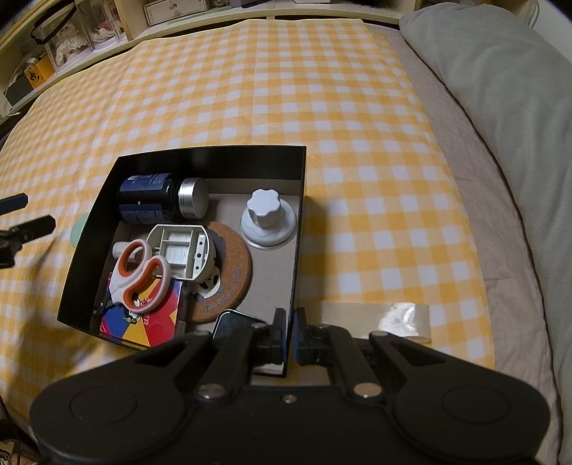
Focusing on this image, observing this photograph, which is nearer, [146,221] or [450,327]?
[450,327]

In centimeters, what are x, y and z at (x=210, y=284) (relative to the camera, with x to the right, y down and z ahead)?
(-6.9, 3.2, 21.8)

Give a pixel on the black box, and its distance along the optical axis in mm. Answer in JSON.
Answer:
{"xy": [214, 158], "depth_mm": 224}

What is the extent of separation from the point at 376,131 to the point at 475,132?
6.93 inches

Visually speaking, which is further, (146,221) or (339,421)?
(146,221)

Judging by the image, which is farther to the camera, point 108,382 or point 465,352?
point 465,352

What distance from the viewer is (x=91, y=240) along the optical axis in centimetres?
19.4

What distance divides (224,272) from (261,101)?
0.238 m

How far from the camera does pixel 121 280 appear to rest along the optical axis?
0.193 m

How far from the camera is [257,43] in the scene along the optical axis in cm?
37.8

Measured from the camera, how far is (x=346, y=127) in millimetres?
296

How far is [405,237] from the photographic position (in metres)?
0.239

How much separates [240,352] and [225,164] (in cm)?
19.6

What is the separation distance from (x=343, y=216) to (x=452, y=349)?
0.163 metres

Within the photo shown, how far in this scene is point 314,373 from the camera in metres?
0.181

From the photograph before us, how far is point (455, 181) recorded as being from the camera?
269 mm

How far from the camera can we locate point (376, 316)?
207mm

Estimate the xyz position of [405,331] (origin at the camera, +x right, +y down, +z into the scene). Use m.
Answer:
(0.092, 0.068, 0.194)
